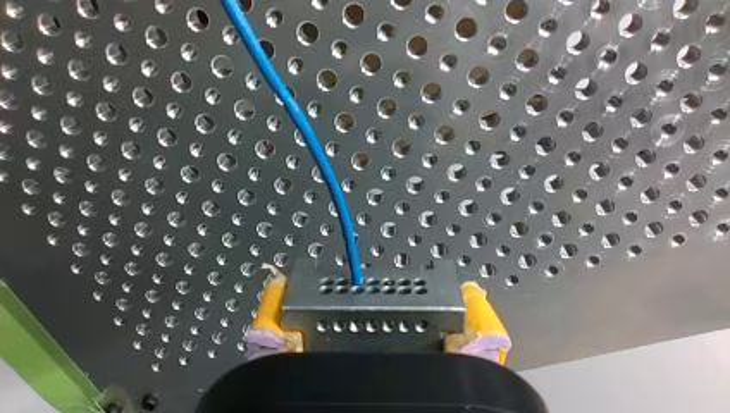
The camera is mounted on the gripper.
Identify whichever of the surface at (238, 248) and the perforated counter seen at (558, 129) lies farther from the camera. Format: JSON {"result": "surface at (238, 248)"}
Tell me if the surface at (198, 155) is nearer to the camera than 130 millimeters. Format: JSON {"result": false}
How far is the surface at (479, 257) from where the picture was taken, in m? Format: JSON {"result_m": 0.261}
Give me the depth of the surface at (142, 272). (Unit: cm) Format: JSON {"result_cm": 28.0}
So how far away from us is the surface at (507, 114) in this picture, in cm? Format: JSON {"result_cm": 22.1}
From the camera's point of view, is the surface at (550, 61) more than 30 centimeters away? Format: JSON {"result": false}
